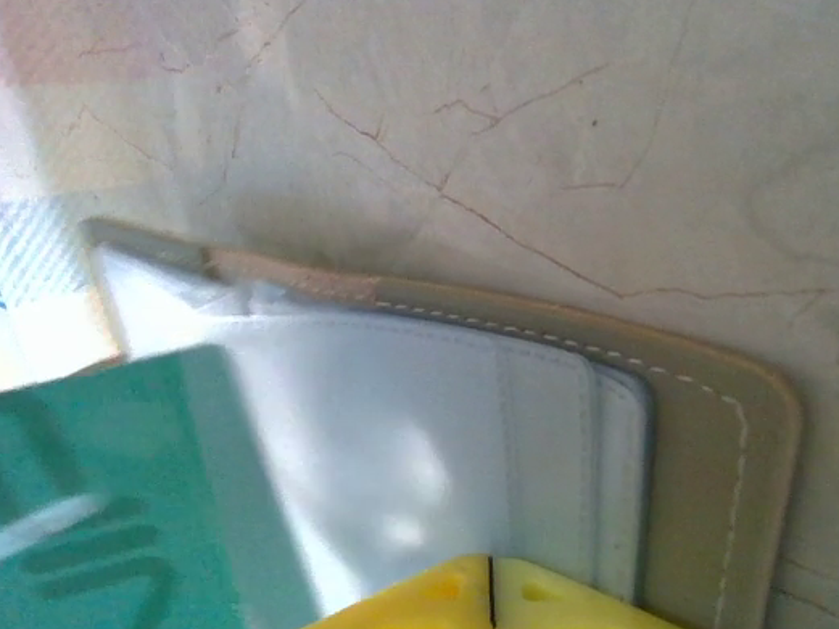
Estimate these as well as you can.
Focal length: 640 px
Let me know the depth of the teal card at pixel (121, 513). In m, please. Just the number. Answer: 0.105
Within 0.02 m, is the end effector aimed at the teal card at pixel (121, 513)? Answer: No
